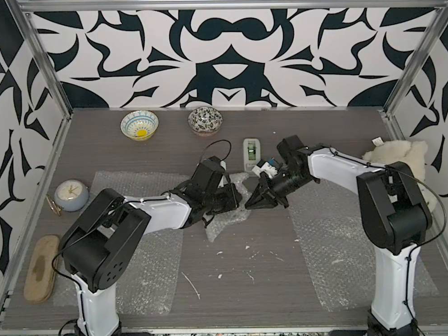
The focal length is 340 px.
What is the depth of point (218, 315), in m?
0.802
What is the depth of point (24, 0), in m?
0.931
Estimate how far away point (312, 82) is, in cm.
119.3
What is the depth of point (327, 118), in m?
1.238
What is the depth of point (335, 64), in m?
1.141
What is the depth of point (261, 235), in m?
0.932
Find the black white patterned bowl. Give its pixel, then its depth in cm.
(204, 121), 116.4 cm
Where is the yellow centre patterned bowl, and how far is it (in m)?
(140, 126), 1.163 m
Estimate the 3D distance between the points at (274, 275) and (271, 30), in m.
0.703
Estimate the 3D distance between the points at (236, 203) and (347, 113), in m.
0.644
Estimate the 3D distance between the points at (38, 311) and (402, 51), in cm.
126.0
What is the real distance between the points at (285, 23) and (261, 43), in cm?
9.4
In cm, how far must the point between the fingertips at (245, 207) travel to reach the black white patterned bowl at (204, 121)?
36.5
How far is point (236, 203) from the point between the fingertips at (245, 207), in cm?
8.8
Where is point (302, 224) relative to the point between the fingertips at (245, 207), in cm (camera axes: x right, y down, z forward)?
16.1, 5.3, 3.0
